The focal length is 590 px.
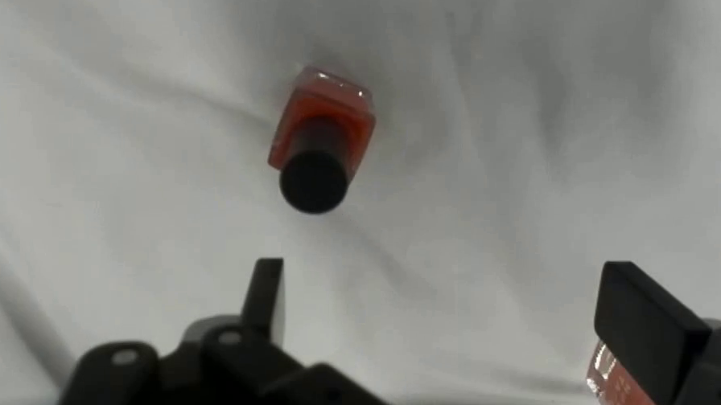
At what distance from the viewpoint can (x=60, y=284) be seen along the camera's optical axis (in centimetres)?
24.4

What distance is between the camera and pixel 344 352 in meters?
0.26

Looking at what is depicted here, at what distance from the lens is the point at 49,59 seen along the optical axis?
0.21m

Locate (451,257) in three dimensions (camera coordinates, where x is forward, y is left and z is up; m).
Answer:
(0.240, -0.037, -0.022)

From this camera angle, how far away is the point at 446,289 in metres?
0.25

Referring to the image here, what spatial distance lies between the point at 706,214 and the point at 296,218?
159 millimetres

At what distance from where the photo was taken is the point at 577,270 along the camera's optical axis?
9.58 inches

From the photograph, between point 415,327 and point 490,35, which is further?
point 415,327

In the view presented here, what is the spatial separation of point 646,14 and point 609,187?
0.06 m

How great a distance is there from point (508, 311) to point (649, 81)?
0.10m

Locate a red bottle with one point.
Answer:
[323, 134]

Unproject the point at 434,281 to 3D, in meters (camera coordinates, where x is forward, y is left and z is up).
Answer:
(0.244, -0.030, -0.033)

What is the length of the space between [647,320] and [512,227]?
9.9 cm

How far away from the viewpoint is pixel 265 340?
0.379ft

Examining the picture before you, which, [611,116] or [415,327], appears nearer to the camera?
[611,116]

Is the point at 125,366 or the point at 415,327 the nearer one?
the point at 125,366

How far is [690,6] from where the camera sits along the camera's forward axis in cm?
20.7

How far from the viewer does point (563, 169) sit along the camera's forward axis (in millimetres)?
227
